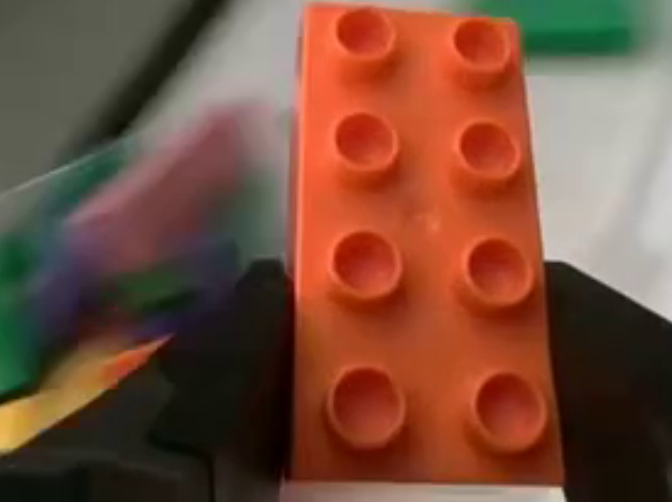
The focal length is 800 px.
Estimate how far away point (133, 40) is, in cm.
216.0
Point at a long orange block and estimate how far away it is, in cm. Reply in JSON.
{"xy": [425, 407], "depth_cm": 8.8}
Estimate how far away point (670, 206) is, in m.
0.29
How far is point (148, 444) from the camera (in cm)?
6.2
